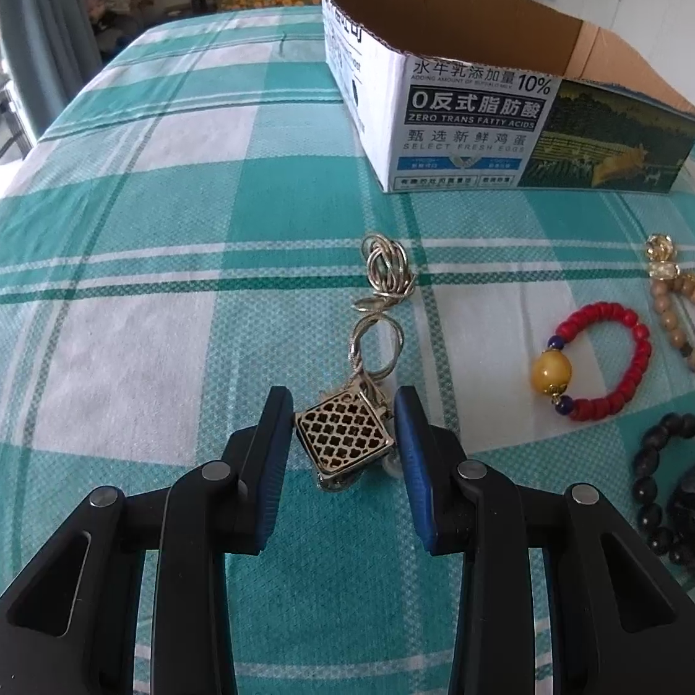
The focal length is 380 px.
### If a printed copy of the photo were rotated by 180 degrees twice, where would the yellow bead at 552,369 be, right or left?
right

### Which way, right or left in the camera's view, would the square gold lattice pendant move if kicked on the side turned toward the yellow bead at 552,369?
left

